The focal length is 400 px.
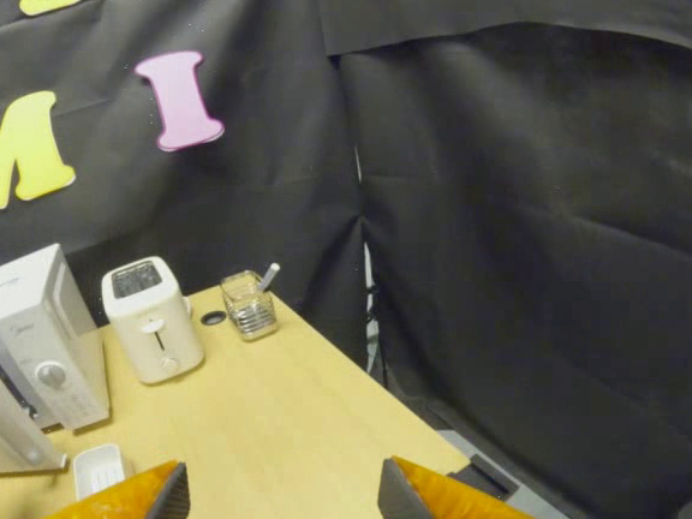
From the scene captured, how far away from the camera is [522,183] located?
0.64m

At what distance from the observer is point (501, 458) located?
84.0 centimetres

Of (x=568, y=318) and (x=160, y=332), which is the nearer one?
(x=160, y=332)

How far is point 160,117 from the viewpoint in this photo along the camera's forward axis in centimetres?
78.9

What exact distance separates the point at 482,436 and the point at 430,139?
2.839ft

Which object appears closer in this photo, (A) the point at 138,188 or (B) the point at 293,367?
(B) the point at 293,367

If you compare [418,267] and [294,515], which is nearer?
[294,515]

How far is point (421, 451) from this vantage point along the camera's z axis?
39.2 centimetres

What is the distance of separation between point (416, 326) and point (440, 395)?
246mm

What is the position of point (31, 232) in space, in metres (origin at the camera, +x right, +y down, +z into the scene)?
(-0.720, -0.111, 0.672)

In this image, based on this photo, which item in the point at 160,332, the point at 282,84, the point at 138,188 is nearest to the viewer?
the point at 160,332

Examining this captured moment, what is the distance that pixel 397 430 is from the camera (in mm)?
429

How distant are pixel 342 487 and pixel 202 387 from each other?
0.972 ft

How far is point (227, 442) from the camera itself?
422 millimetres

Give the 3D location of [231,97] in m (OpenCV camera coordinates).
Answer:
(-0.263, -0.481, 0.865)

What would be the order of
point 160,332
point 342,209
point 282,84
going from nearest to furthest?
point 160,332
point 282,84
point 342,209

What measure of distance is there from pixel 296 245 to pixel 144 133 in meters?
0.53

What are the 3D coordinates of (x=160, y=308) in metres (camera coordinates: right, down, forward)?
(-0.276, 0.077, 0.518)

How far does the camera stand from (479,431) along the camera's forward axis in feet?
3.01

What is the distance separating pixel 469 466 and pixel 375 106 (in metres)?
0.89

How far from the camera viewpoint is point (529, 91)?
21.78 inches

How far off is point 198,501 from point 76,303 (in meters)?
0.45

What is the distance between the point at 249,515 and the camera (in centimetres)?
31.3
